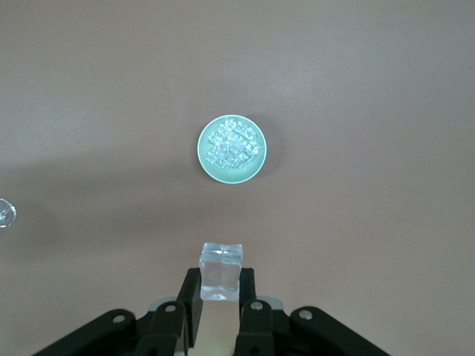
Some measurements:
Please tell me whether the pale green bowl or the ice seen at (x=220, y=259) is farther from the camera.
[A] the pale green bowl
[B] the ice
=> A
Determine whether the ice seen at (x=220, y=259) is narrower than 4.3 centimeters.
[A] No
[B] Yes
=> B
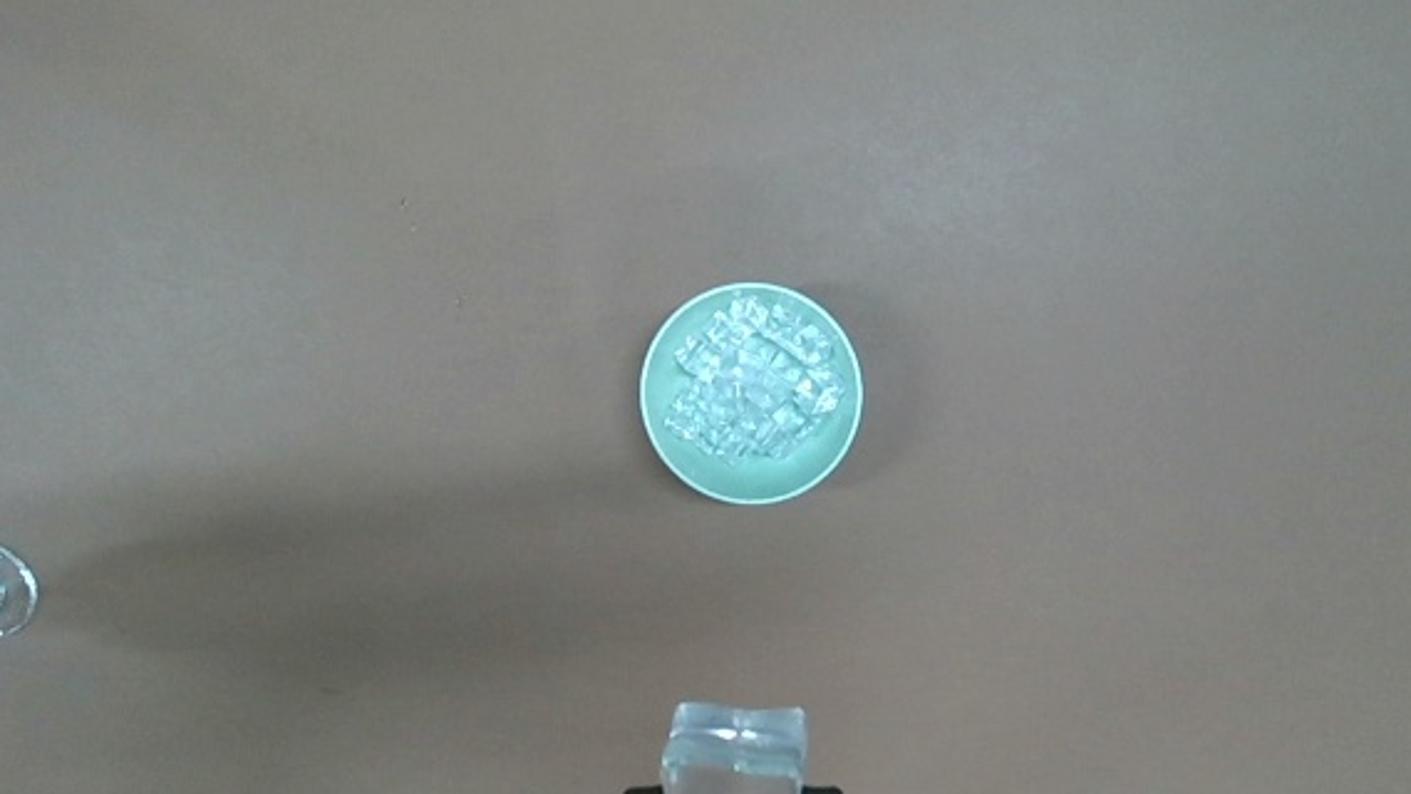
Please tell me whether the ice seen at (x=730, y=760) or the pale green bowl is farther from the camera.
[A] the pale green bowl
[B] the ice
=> A
